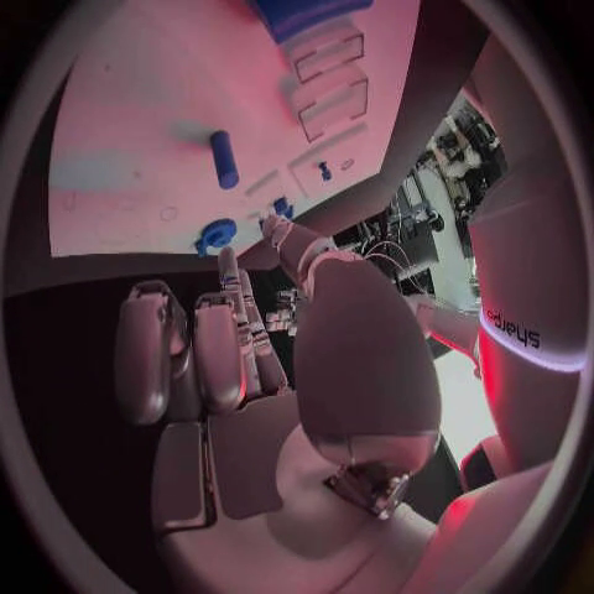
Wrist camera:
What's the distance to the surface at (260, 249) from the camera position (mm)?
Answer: Approx. 487 mm
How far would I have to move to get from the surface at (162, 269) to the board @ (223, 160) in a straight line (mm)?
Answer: Approx. 296 mm
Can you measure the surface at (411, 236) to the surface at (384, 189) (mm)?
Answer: Approx. 1274 mm
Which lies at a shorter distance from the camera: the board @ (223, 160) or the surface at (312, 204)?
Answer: The board @ (223, 160)
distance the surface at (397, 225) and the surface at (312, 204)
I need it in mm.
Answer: Approx. 1410 mm
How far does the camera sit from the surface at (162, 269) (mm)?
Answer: Approx. 287 mm
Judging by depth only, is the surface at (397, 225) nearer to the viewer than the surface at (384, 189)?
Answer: No
